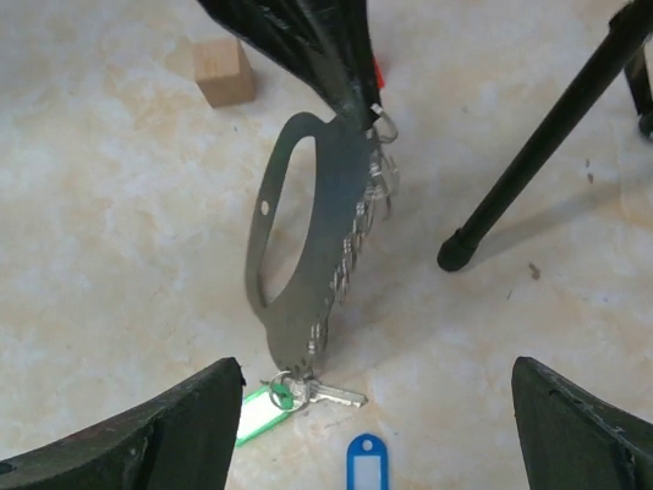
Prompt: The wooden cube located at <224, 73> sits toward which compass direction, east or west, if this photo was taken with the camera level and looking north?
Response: west

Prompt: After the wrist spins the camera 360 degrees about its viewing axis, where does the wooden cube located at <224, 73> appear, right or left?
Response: left

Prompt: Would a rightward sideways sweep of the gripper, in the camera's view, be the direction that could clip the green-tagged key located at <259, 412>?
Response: no

